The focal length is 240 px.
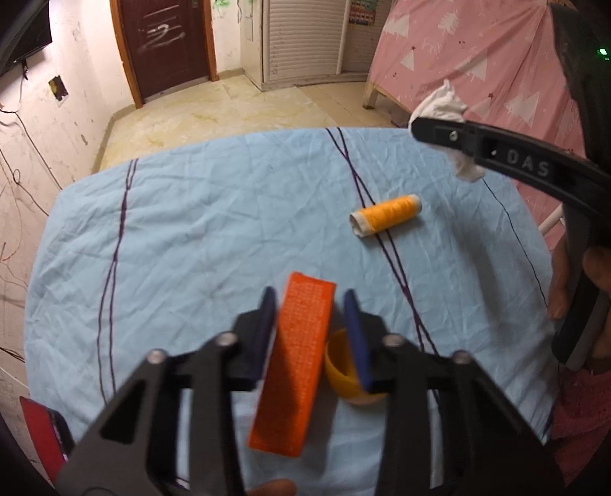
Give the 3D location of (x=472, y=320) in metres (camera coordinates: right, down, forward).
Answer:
(0.117, 0.057, 0.132)

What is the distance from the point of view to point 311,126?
4.775ft

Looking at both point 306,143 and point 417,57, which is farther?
point 417,57

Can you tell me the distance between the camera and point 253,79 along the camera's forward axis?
5.742 ft

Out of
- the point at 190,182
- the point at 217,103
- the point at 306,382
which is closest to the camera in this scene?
the point at 306,382

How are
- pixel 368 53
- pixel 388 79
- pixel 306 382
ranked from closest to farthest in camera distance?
pixel 306 382 → pixel 388 79 → pixel 368 53

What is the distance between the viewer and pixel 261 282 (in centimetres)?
13.7

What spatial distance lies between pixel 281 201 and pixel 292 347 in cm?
10.3

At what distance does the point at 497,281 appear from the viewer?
14.9 centimetres

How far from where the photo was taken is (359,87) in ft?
6.163

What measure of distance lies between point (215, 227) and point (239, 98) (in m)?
1.956

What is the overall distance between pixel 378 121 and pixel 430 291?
1.772 m

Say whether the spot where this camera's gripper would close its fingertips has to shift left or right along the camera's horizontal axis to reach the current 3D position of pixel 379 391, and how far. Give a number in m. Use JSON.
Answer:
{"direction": "right", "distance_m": 0.024}

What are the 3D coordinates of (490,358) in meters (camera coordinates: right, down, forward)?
(0.131, 0.085, 0.116)

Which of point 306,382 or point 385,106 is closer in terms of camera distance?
point 306,382

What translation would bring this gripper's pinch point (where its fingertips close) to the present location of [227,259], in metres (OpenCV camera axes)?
(-0.051, -0.023, 0.012)

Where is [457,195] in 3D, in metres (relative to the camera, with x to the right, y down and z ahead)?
(0.143, -0.044, 0.192)

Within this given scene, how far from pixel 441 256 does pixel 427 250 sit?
0.013 meters

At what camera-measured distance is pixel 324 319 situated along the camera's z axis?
0.111 metres

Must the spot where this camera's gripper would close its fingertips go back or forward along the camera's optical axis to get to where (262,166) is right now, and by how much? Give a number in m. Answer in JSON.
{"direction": "forward", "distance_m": 0.053}

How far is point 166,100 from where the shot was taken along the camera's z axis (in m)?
1.640

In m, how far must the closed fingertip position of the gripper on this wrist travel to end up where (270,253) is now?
0.040

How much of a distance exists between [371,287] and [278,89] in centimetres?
211.3

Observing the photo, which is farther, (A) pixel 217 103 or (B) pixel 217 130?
(A) pixel 217 103

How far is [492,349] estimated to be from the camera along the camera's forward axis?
0.119m

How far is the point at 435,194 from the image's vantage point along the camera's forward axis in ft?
0.618

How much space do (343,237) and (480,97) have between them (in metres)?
1.382
